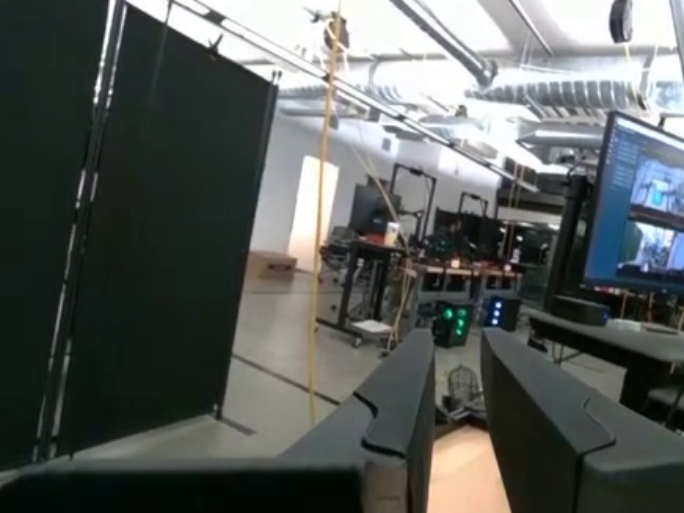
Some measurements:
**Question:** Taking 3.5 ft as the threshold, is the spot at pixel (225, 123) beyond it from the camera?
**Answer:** yes

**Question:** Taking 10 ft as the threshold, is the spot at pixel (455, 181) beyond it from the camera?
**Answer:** yes

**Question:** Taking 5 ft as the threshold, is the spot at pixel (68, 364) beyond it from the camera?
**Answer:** yes

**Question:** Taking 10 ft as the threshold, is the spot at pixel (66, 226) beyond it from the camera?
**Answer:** no

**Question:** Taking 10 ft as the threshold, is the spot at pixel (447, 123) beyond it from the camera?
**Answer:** yes

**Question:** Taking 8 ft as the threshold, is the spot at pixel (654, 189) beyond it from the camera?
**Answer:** no

